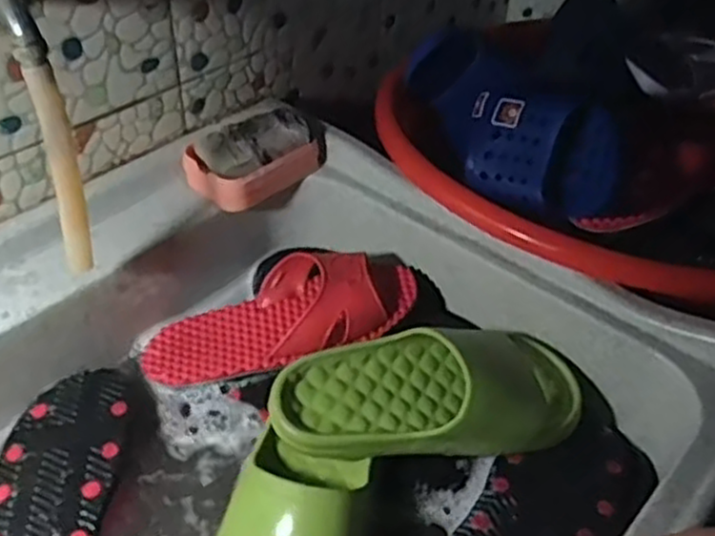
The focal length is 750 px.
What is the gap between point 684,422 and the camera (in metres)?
0.561

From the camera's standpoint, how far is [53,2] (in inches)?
22.85

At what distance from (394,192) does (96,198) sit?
0.909 feet

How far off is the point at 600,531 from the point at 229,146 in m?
0.455

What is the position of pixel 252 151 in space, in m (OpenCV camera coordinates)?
(-0.098, -0.109, 0.703)

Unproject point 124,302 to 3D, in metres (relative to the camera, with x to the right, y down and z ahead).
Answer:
(-0.203, 0.030, 0.657)

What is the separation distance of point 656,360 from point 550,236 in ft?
0.433

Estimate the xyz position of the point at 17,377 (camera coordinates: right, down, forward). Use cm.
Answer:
(-27.5, 8.8, 61.0)

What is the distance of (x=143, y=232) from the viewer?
672 millimetres

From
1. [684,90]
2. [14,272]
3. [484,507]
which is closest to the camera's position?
[484,507]

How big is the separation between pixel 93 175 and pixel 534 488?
46.5 cm

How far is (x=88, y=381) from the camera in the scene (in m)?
0.634

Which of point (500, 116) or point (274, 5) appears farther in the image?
point (274, 5)

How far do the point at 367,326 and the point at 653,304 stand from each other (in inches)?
9.15

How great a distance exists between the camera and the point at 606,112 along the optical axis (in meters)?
0.620

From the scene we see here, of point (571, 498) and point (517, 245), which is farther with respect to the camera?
point (517, 245)

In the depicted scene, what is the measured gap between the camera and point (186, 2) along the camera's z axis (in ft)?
2.199

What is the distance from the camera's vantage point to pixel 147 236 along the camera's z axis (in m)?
0.666

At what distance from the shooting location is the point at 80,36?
61.0 centimetres

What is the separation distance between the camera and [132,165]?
71.3 cm

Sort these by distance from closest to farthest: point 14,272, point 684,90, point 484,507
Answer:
point 484,507
point 14,272
point 684,90

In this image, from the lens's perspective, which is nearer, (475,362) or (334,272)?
(475,362)

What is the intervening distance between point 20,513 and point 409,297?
0.356 meters
